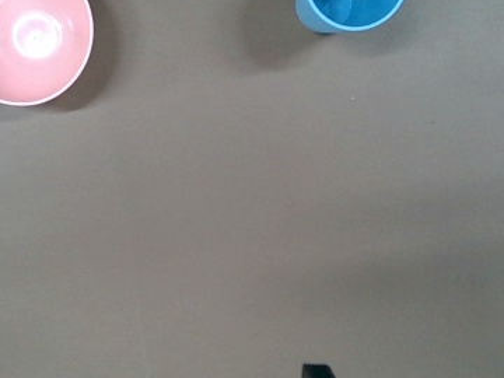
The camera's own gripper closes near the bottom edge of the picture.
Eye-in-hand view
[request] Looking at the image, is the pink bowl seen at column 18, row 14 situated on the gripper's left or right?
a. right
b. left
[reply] b. left
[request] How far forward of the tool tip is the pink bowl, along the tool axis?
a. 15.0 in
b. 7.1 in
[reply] a. 15.0 in
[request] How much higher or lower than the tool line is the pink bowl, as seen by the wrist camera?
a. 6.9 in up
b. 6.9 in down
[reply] a. 6.9 in up
